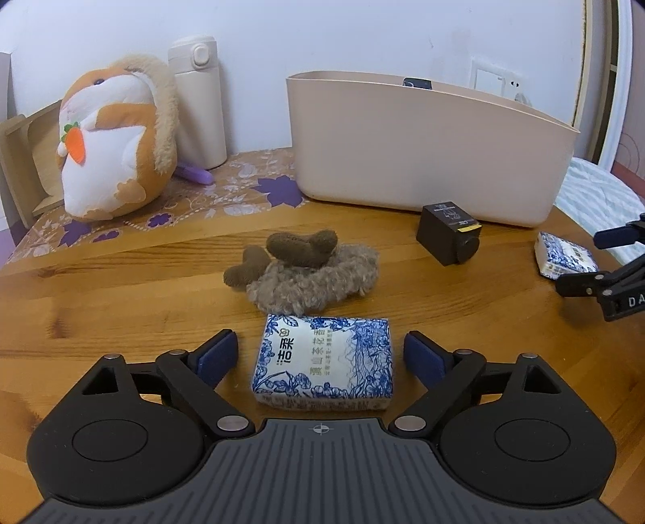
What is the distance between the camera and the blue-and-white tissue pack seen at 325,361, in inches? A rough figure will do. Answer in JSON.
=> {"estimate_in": 5}
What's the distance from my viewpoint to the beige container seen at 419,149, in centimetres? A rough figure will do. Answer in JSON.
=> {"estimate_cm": 22}
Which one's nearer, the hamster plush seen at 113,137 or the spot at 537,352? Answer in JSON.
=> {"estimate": "spot at 537,352"}
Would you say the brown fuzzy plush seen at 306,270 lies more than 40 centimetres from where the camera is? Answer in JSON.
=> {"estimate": false}
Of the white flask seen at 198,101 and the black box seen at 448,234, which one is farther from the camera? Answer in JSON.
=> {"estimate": "white flask"}
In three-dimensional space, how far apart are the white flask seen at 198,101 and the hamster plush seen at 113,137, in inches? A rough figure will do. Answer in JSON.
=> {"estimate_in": 5}
